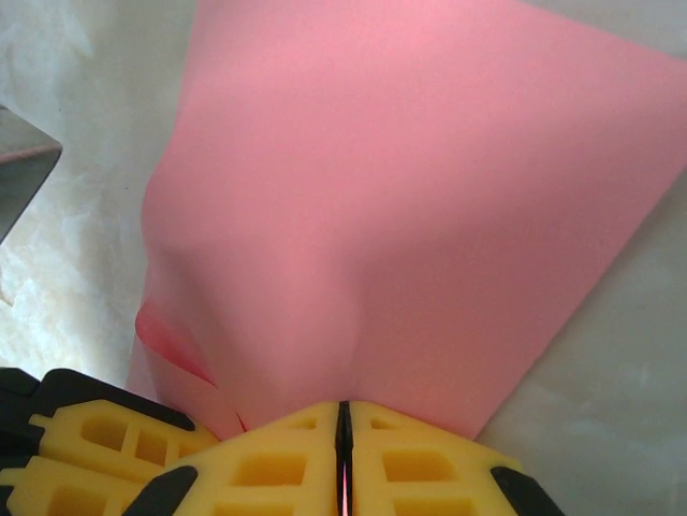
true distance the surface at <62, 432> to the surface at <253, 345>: 4.4 cm
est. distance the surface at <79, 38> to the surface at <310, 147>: 9.2 cm
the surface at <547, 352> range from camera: 7.0 cm
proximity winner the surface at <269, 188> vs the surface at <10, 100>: the surface at <269, 188>
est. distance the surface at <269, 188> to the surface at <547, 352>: 6.4 cm
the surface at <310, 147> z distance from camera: 8.6 cm
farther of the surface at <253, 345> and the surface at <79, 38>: the surface at <79, 38>
